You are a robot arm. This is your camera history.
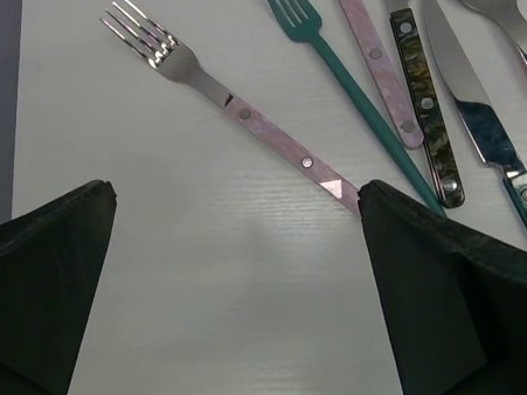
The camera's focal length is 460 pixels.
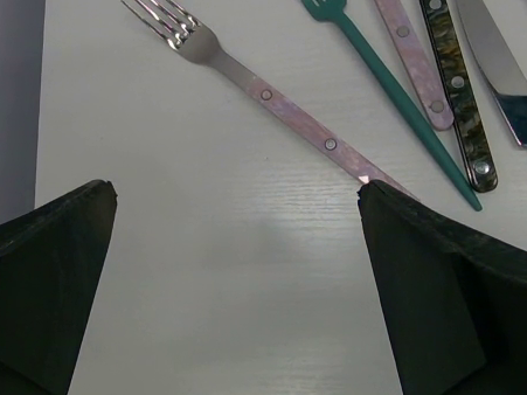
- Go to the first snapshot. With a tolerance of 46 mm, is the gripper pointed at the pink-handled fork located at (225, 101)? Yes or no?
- No.
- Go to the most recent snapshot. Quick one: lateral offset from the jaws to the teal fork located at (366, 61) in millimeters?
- Right 69 mm.
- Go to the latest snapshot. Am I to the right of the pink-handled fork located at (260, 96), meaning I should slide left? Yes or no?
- No.
